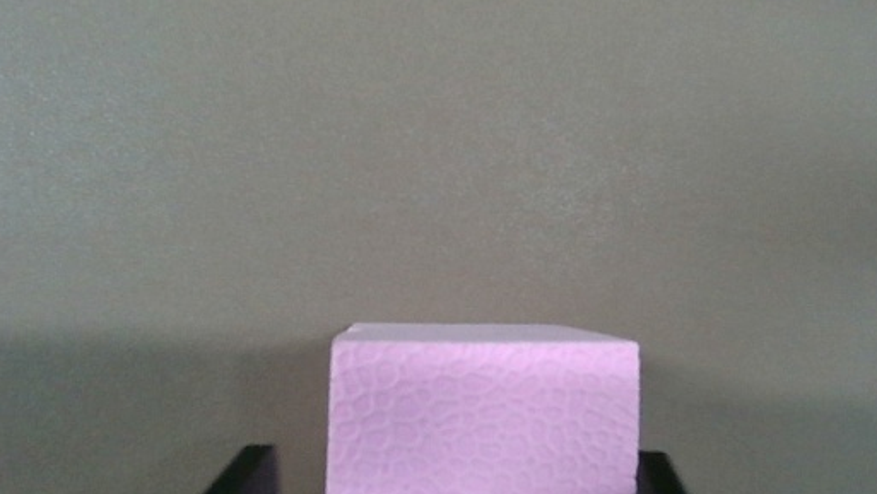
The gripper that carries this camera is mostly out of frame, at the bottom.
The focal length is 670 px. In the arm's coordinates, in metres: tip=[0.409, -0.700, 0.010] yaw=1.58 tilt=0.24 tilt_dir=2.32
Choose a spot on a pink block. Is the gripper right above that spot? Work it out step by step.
Pink block: at (484, 479)
Going straight down, the gripper lands at: (456, 488)
Error right in the image: about 0.001 m
Error up in the image: about 0.013 m
Image right, in the arm's axes = (cos(yaw), sin(yaw)) = (cos(1.58), sin(1.58)) = (-0.009, 1.000)
Image up, in the arm's axes = (-sin(yaw), cos(yaw)) = (-1.000, -0.009)
Move = error right * image right + error up * image up = 0.001 * (-0.009, 1.000) + 0.013 * (-1.000, -0.009) = (-0.013, 0.001) m
Target = tip + move = (0.409, -0.700) + (-0.013, 0.001) = (0.396, -0.699) m
Distance to move = sqrt((-0.013)^2 + 0.001^2) = 0.013 m
Lined up (within 0.02 m)? 0.013 < 0.02, so yes
